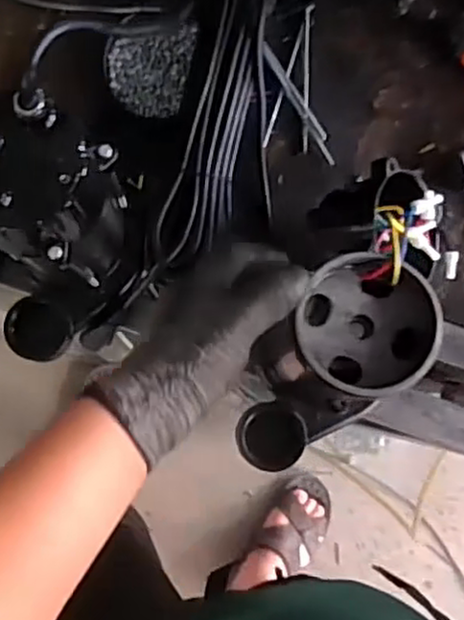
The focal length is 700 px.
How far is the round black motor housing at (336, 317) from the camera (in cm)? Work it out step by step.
Edges: (262, 337), (442, 337)
Physical size: about 11.5 cm
Apparent size = 442 - 262 = 180 px
Distance from the camera = focal length * physical size / apparent size = 700 * 11.5 / 180 = 44.7 cm
